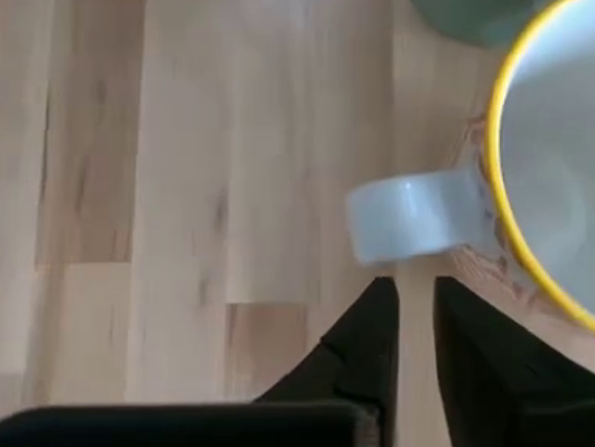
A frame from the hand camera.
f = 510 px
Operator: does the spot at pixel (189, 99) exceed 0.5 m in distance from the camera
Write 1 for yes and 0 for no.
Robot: 0
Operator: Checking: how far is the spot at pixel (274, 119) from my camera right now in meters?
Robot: Approximately 0.256 m
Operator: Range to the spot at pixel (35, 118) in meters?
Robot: Approximately 0.261 m
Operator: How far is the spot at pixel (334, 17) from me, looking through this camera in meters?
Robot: Approximately 0.260 m
